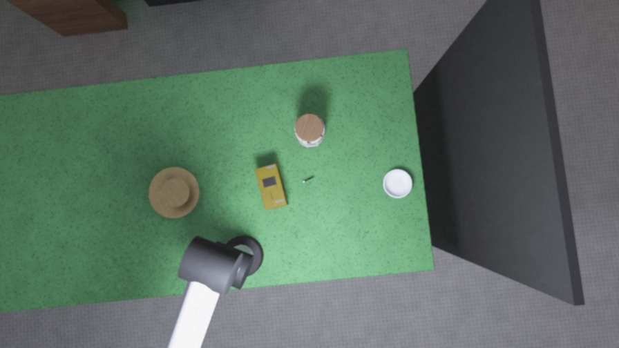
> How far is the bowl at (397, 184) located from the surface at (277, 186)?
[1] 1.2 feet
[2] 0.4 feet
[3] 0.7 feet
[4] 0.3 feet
1
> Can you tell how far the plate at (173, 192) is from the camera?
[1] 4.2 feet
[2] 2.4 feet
1
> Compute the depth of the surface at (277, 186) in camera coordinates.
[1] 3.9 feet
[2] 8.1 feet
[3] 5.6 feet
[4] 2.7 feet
1
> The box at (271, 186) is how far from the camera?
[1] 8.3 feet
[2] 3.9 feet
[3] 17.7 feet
2
